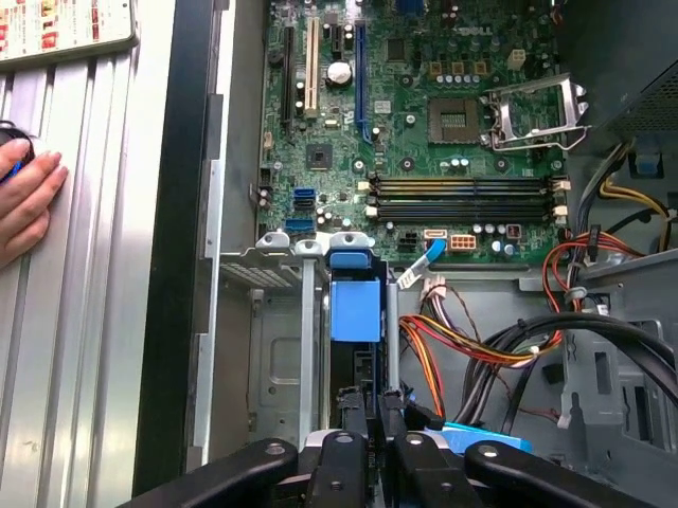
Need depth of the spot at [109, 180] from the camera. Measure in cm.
37.1 cm
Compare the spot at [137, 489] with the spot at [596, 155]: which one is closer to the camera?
the spot at [137, 489]
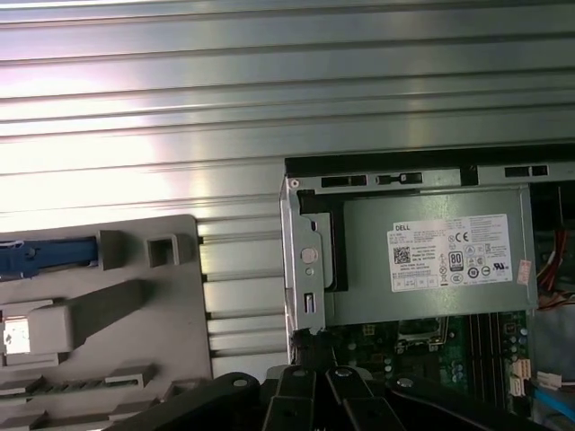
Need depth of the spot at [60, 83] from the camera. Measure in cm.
36.9 cm
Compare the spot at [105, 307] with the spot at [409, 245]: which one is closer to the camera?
the spot at [409, 245]
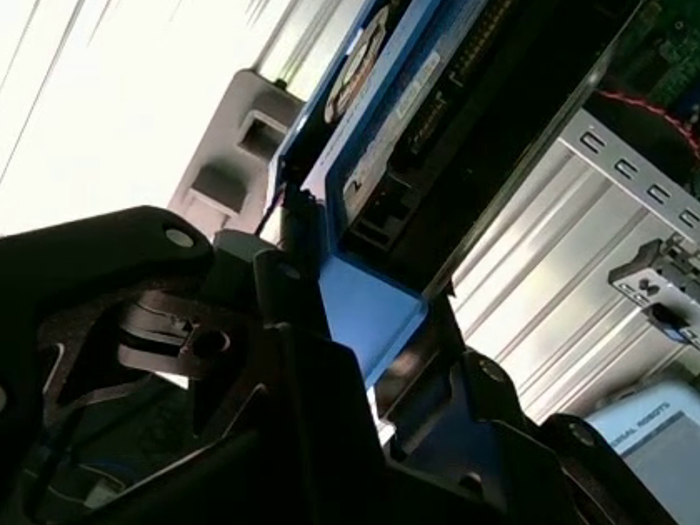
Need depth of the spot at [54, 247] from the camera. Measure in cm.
9.0 cm
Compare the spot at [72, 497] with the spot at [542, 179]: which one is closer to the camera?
the spot at [542, 179]
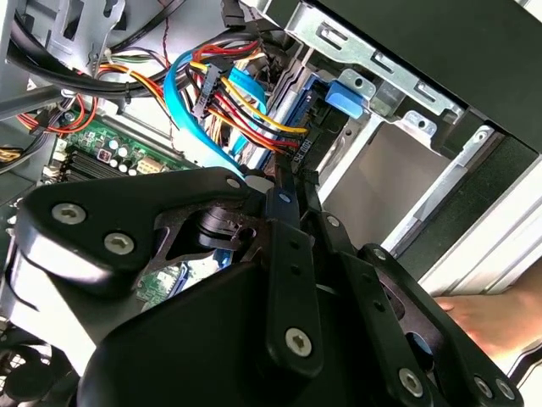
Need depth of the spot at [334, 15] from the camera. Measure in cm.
12.4 cm
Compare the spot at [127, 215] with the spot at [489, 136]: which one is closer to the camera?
the spot at [127, 215]
